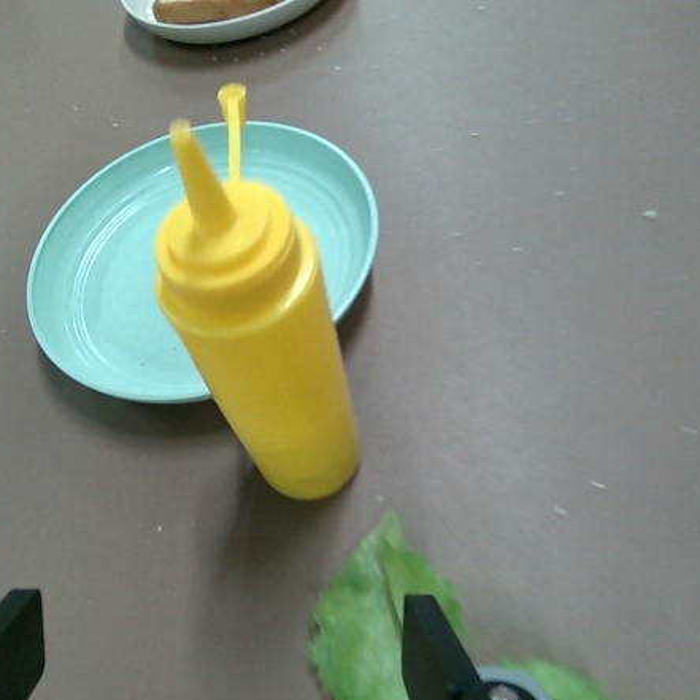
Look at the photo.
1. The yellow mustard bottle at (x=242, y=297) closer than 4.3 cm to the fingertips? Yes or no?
no
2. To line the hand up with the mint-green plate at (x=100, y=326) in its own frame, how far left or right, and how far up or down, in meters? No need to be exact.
left by 0.08 m, up by 0.07 m
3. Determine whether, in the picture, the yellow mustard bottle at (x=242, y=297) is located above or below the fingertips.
above
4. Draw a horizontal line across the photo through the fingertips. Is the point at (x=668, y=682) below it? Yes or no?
yes
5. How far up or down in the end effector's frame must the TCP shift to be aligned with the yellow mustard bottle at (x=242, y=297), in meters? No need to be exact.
up by 0.08 m
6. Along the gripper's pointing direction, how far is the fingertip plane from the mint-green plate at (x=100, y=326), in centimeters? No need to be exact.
20 cm
